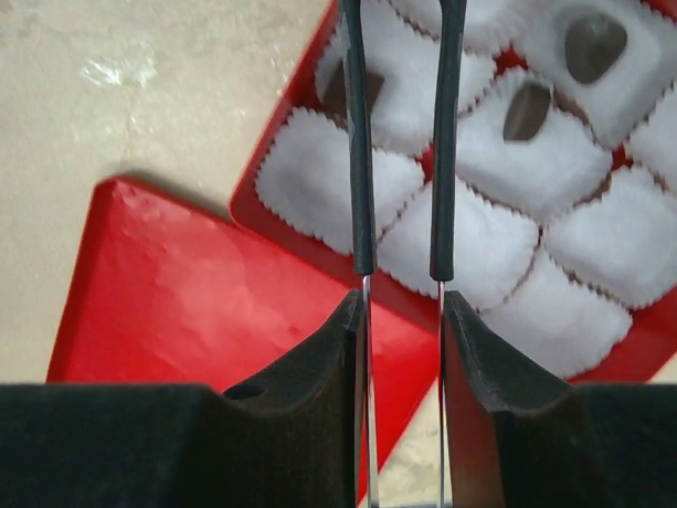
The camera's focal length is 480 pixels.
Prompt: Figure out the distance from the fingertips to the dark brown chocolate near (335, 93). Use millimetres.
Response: 157

